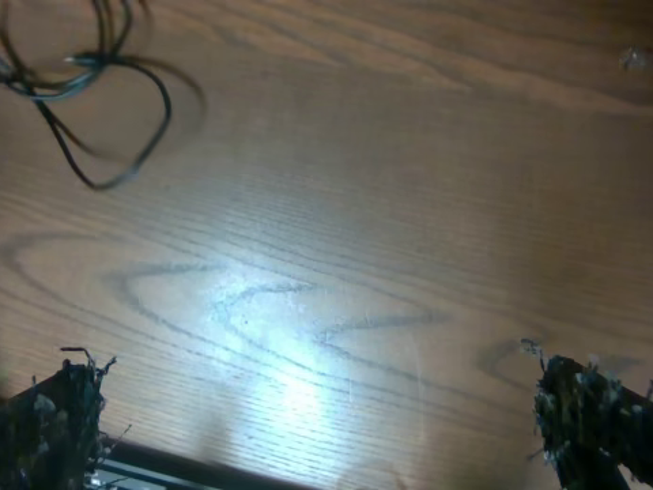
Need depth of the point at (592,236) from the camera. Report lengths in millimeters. 357 mm from the camera.
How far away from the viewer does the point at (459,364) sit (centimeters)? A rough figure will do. Depth: 39 cm.
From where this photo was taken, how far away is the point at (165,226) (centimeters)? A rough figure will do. Somewhere near 38 cm.
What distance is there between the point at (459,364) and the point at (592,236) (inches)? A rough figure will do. approx 6 in
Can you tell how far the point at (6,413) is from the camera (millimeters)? Depth: 68 mm.
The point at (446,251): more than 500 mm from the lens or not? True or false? false
